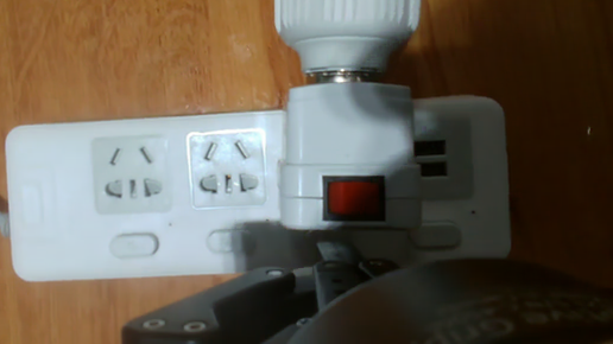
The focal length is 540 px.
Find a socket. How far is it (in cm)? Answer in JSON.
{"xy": [227, 152], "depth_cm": 22.9}
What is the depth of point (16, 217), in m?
0.238
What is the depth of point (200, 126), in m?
0.230
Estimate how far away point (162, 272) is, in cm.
23.4
